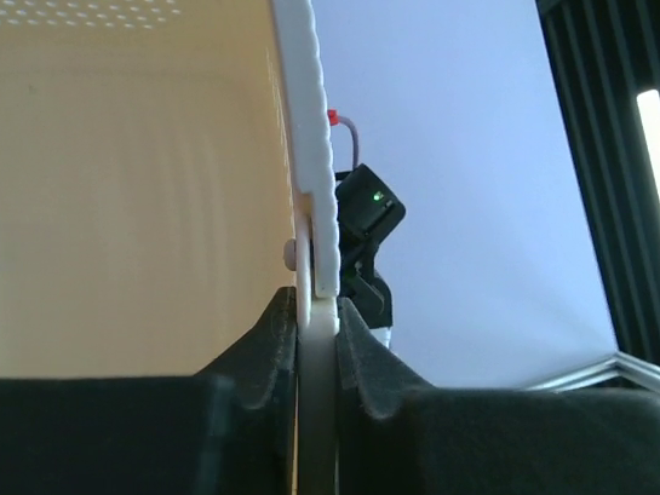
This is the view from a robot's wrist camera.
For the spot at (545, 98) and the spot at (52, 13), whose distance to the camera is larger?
The spot at (545, 98) is farther.
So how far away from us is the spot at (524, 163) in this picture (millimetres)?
Close to 875 mm.
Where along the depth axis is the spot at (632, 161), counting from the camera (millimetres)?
1991 mm, roughly.
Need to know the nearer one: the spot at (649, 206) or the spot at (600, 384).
The closer one is the spot at (600, 384).
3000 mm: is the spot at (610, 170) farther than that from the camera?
No
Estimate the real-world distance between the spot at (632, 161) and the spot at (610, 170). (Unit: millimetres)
Looks like 84 mm.
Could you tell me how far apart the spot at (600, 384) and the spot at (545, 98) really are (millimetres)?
Around 548 mm.
